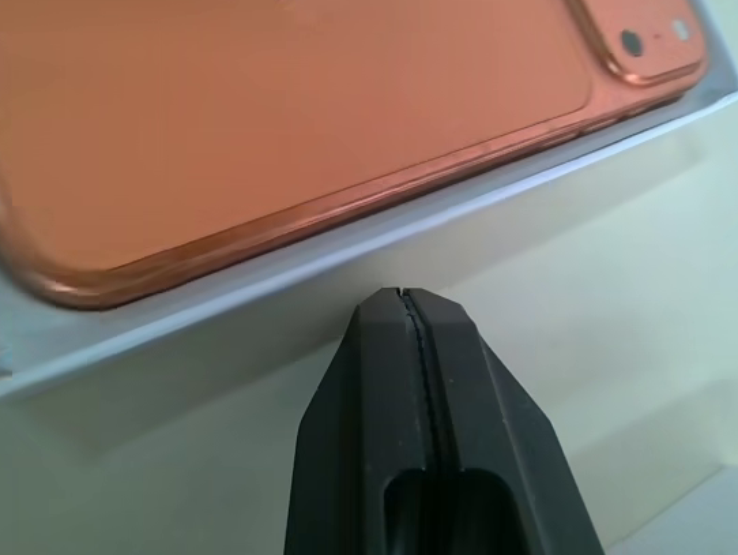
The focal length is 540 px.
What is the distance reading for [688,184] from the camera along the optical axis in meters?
0.15

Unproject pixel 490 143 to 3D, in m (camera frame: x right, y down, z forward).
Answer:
(0.023, -0.025, 0.100)

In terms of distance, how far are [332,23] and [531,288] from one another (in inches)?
2.75

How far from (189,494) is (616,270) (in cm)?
10.9

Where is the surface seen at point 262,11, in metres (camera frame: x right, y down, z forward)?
(-0.018, -0.044, 0.087)

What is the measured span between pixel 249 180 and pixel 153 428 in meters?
0.04

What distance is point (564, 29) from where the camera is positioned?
11.7 cm

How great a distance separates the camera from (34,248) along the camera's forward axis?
7.1cm

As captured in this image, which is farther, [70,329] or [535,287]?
[535,287]

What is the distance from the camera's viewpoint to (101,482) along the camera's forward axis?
79 mm

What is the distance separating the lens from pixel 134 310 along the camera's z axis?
0.08 m

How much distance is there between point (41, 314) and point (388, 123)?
62mm

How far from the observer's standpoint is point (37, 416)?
7.6cm

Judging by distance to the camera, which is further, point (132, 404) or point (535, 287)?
point (535, 287)

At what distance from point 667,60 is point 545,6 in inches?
1.42

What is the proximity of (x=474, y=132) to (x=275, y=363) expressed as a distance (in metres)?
0.06

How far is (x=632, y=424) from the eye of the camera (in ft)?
0.41

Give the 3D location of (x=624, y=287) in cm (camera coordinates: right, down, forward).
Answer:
(6.3, 0.2, 13.4)

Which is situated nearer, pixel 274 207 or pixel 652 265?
pixel 274 207

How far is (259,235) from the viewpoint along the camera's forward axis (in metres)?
0.08

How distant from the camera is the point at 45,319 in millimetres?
74
